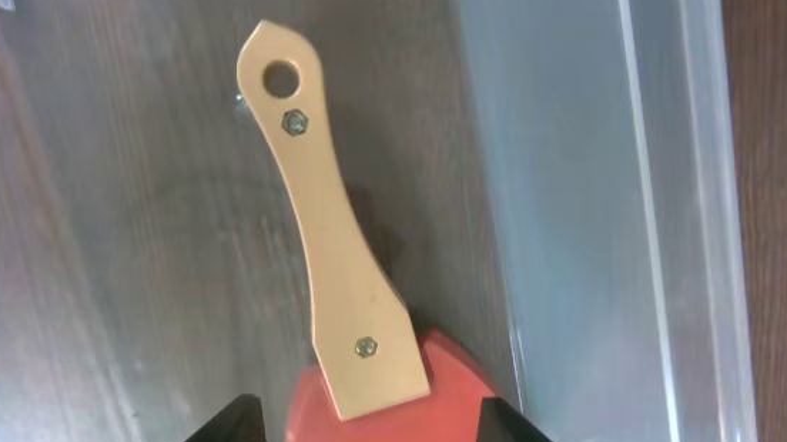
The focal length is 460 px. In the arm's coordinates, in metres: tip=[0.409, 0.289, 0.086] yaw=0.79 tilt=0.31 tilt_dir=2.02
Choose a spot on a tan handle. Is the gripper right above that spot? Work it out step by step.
Tan handle: pixel (374, 372)
Spot straight below the gripper: (346, 329)
Offset right in the picture ≈ 0.010 m
Offset up in the picture ≈ -0.016 m
Picture right, in the arm's axes = (cos(yaw), sin(yaw)) = (cos(0.79), sin(0.79)) = (0.704, 0.710)
Picture up, in the arm's axes = (-sin(yaw), cos(yaw)) = (-0.710, 0.704)
Move = offset right * picture right + offset up * picture up = 0.010 * (0.704, 0.710) + (-0.016) * (-0.710, 0.704) = (0.018, -0.004) m
Target = tip + move = (0.409, 0.289) + (0.018, -0.004) = (0.427, 0.285) m
Length of the move = sqrt(0.018^2 + (-0.004)^2) = 0.018 m
Lined up (within 0.02 m)? 0.018 < 0.02, so yes
